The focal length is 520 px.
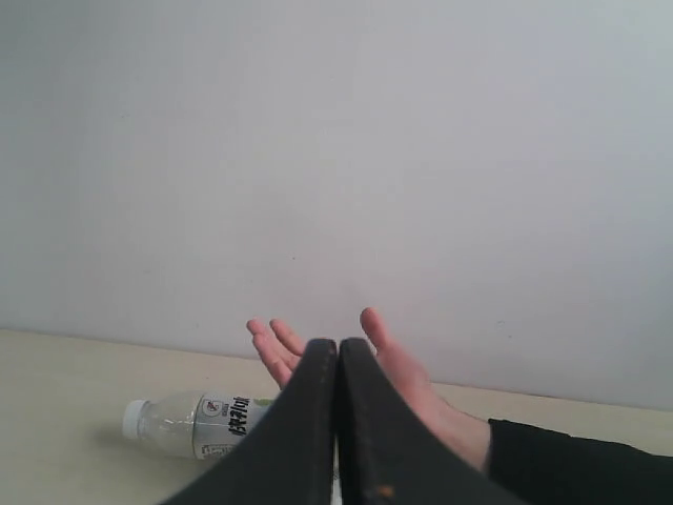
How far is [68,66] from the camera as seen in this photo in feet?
2.389

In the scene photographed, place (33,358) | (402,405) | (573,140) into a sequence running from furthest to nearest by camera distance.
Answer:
1. (33,358)
2. (573,140)
3. (402,405)

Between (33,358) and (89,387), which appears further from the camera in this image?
(33,358)

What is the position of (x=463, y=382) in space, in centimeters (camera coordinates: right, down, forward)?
(17.8, 20.8, 72.1)

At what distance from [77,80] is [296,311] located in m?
0.447

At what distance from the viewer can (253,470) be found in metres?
0.067

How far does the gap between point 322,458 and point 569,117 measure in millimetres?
625

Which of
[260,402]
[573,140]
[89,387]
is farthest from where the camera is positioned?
[89,387]

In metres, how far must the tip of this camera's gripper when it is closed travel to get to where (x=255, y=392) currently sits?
0.606

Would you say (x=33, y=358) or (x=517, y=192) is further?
(x=33, y=358)

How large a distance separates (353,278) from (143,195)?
32.8 cm

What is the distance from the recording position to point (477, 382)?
717 mm

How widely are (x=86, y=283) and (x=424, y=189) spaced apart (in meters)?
0.541

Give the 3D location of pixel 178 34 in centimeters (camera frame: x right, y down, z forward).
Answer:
(-20.5, -25.9, 68.3)

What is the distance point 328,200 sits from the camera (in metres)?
0.697

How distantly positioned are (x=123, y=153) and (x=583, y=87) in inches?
23.85

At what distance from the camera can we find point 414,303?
2.321 feet

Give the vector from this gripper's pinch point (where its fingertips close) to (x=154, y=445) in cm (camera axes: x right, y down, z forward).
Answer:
(-19.2, 19.5, 43.6)

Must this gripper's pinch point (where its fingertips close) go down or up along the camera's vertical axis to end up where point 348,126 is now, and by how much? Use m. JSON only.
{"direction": "up", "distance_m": 0.167}

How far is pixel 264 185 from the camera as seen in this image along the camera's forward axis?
28.01 inches

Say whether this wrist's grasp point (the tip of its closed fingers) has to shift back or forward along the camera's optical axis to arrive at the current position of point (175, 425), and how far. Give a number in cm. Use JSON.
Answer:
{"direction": "forward", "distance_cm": 42.4}

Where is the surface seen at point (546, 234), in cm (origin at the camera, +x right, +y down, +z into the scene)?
(26.2, 0.3, 64.7)

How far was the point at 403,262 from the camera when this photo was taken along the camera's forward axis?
69.6cm

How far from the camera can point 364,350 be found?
10.8 cm

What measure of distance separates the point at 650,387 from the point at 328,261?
0.444 m

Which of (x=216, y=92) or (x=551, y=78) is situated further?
(x=216, y=92)

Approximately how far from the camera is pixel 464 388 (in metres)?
0.713
